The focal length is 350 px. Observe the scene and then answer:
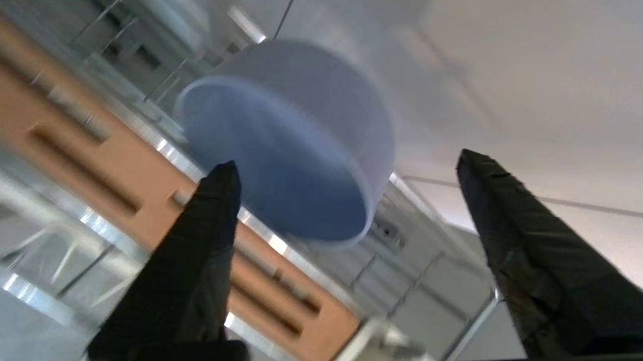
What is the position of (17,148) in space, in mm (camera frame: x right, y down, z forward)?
(-161, -17, 185)

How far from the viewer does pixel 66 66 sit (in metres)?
0.194

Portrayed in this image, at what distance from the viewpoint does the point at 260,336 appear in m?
0.214

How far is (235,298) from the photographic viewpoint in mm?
211

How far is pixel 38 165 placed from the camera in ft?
0.617

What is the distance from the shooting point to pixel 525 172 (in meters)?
0.319

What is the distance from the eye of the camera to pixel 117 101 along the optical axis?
7.95 inches

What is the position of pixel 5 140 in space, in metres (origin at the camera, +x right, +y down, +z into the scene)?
(-0.166, -0.021, 0.184)

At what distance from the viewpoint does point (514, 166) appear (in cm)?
32.4

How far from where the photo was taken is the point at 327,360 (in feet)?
0.733

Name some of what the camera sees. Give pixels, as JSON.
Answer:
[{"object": "blue-grey bowl", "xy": [298, 142]}]
